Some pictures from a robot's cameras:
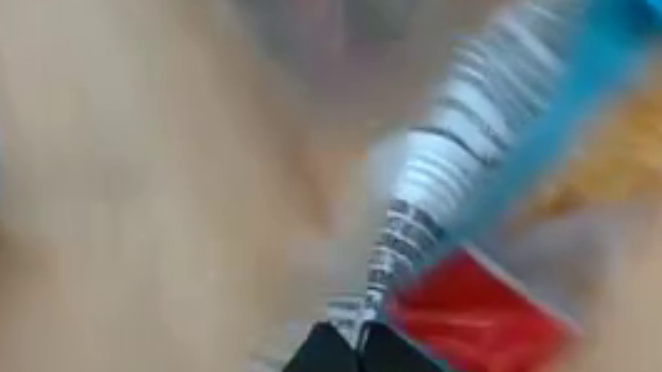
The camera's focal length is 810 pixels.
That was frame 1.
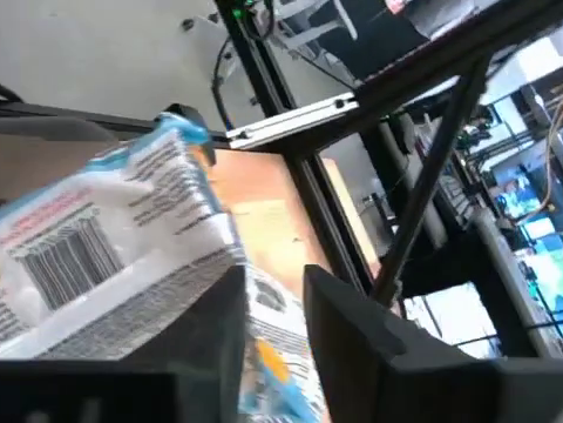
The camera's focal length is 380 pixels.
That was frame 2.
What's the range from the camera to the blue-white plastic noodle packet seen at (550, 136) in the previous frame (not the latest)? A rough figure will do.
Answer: About 15 cm
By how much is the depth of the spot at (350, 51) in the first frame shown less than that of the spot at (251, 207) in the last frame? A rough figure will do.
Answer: 12 cm
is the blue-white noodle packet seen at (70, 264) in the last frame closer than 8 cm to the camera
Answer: No
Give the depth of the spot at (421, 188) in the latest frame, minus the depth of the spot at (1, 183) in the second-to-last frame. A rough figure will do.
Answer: 12 cm
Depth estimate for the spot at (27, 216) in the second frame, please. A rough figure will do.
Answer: About 13 cm
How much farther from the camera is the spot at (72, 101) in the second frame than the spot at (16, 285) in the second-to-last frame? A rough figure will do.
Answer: 92 cm
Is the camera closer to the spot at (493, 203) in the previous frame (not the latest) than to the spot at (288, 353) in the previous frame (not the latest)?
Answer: Yes
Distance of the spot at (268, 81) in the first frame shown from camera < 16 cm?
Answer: No
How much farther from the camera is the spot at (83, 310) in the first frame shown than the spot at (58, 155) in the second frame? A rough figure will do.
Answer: 5 cm
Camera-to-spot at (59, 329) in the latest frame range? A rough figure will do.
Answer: About 13 cm
